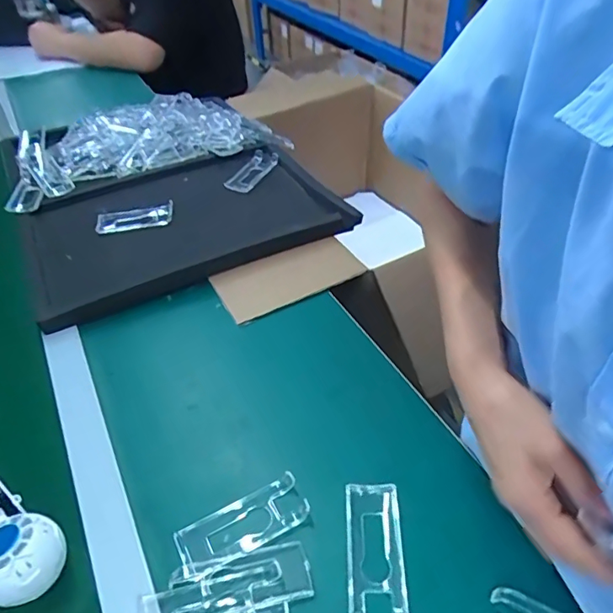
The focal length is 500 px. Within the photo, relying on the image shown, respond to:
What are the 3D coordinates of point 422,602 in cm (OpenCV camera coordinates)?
(8.8, 22.6, 38.0)

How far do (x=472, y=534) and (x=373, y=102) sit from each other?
100.0 cm

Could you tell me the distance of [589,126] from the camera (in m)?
0.183

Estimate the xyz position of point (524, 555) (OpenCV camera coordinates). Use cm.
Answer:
(17.5, 20.0, 40.1)

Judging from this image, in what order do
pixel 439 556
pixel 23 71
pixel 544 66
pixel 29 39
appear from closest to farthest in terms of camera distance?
pixel 544 66 → pixel 439 556 → pixel 23 71 → pixel 29 39

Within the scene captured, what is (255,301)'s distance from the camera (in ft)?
2.065

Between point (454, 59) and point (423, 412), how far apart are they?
32.3 centimetres

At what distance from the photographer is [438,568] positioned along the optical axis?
39.8 cm

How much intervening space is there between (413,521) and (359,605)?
0.268ft

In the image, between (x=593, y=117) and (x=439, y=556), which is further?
(x=439, y=556)

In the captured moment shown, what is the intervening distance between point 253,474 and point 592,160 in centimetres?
37.5

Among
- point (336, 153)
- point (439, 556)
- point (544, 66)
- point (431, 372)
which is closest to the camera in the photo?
point (544, 66)

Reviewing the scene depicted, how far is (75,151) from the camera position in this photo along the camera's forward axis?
0.897 metres

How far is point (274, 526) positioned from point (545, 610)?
213 millimetres

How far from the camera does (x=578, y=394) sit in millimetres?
245

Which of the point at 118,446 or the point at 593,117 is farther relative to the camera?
the point at 118,446

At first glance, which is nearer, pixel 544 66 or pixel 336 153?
pixel 544 66

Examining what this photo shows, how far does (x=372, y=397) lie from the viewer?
1.703 feet

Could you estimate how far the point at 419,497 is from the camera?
0.439m

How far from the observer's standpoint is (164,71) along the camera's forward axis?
1.331 metres

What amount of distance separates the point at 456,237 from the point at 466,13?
1721 millimetres

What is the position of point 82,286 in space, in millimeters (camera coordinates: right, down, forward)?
(-321, -28, 715)

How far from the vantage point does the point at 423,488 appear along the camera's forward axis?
44.4cm
